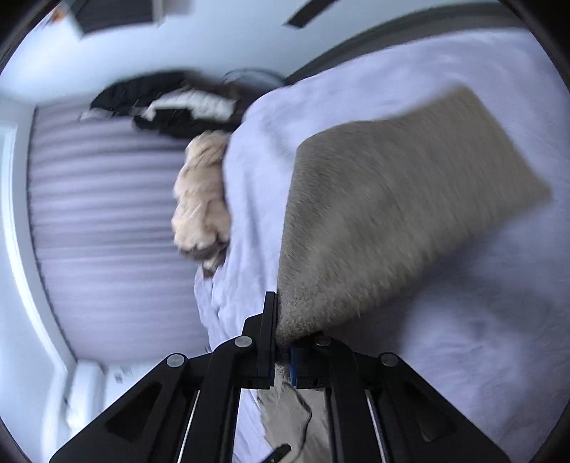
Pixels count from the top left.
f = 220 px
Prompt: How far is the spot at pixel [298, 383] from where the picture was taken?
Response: 0.066 meters

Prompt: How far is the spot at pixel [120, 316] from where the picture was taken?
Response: 1.539 meters

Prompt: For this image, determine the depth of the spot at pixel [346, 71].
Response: 0.133 meters

